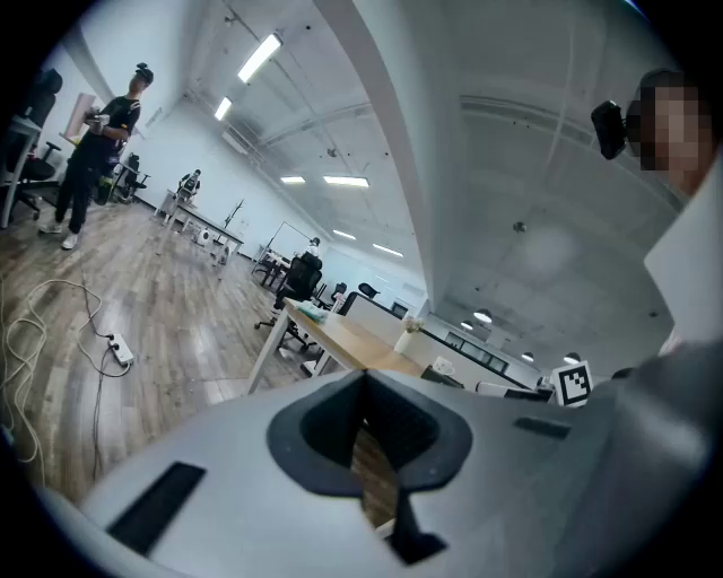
Along the camera's viewing axis, the point at (407, 359) is 118cm out.
The point at (253, 313) sits 215cm from the camera.
As the crow flies, the point at (298, 246) to the point at (353, 276) is 235cm.
The extra depth of the point at (353, 276) over the point at (501, 193) is 440cm.
